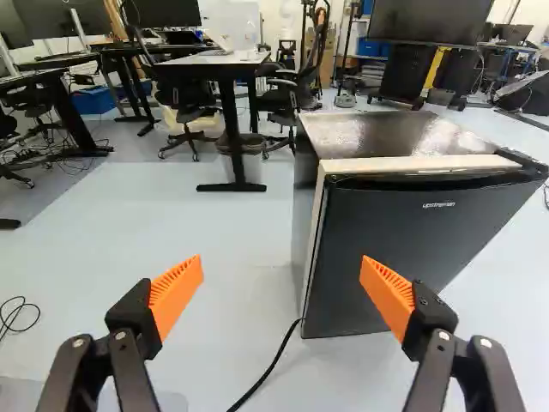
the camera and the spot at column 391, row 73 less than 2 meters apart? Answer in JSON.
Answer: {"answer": false}
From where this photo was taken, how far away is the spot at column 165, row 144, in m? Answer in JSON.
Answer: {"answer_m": 2.348}
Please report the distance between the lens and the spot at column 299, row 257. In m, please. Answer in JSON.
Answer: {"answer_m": 0.774}
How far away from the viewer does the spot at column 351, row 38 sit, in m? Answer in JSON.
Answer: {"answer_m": 3.880}
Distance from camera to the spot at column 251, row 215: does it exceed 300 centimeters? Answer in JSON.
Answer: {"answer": false}
